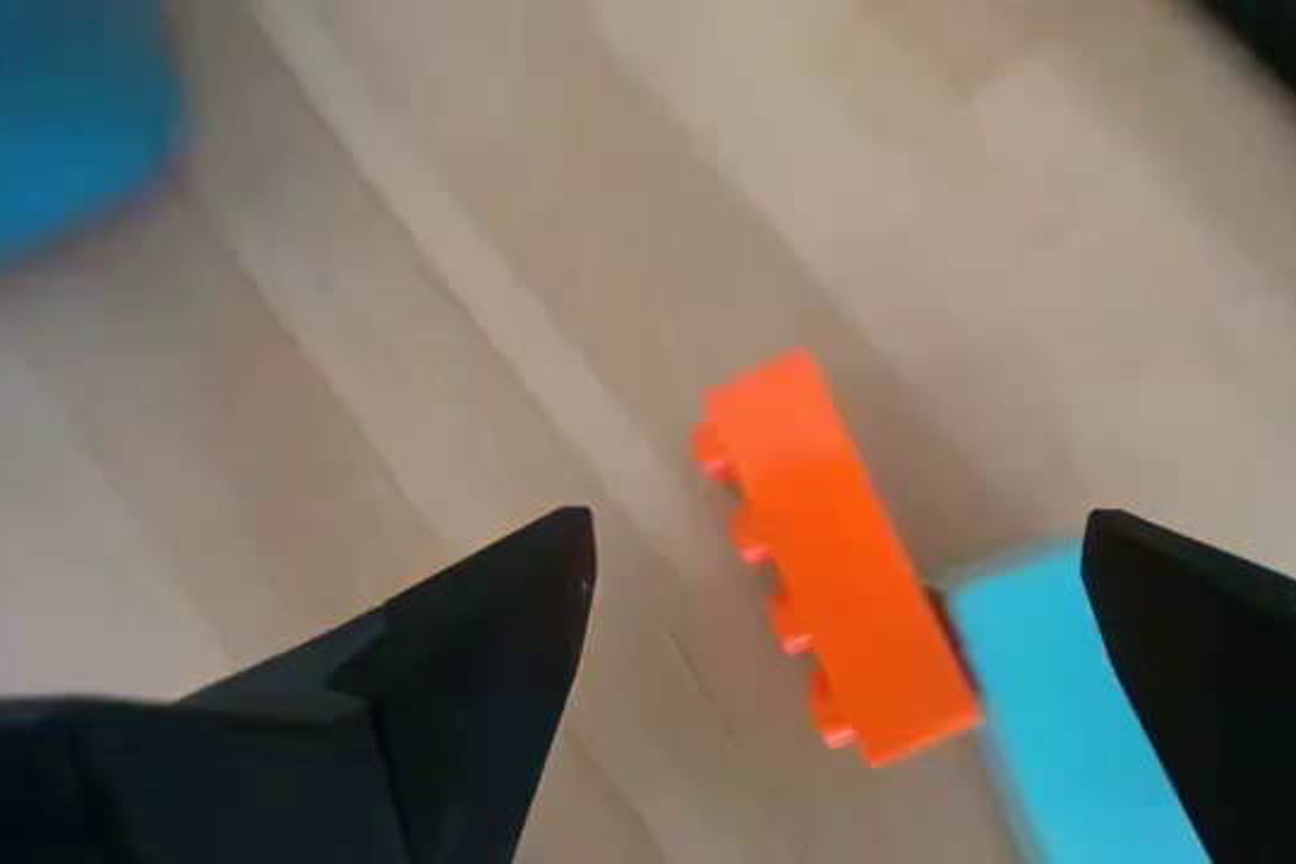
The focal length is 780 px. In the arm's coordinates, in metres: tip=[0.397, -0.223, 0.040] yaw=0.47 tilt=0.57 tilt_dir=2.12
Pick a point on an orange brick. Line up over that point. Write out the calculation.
Orange brick: at (826, 589)
Where the gripper would land: (825, 561)
Gap right in the picture ≈ 0.000 m
Gap up in the picture ≈ -0.004 m
Picture right, in the arm's axes = (cos(yaw), sin(yaw)) = (cos(0.47), sin(0.47)) = (0.892, 0.453)
Picture up, in the arm's axes = (-sin(yaw), cos(yaw)) = (-0.453, 0.892)
Move = gap right * picture right + gap up * picture up = 0.000 * (0.892, 0.453) + (-0.004) * (-0.453, 0.892) = (0.002, -0.004) m
New position = tip + move = (0.397, -0.223) + (0.002, -0.004) = (0.399, -0.227) m
Distance to move = sqrt(0.002^2 + (-0.004)^2) = 0.004 m
Already lined up (within 0.02 m)? 0.004 < 0.02, so yes
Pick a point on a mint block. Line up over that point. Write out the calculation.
Mint block: at (1059, 697)
Where the gripper would land: (825, 561)
Gap right in the picture ≈ 0.036 m
Gap up in the picture ≈ -0.020 m
Picture right, in the arm's axes = (cos(yaw), sin(yaw)) = (cos(0.47), sin(0.47)) = (0.892, 0.453)
Picture up, in the arm's axes = (-sin(yaw), cos(yaw)) = (-0.453, 0.892)
Move = gap right * picture right + gap up * picture up = 0.036 * (0.892, 0.453) + (-0.020) * (-0.453, 0.892) = (0.041, -0.002) m
New position = tip + move = (0.397, -0.223) + (0.041, -0.002) = (0.438, -0.225) m
Distance to move = sqrt(0.041^2 + (-0.002)^2) = 0.041 m
Already lined up (within 0.02 m)? 0.041 >= 0.02, so no
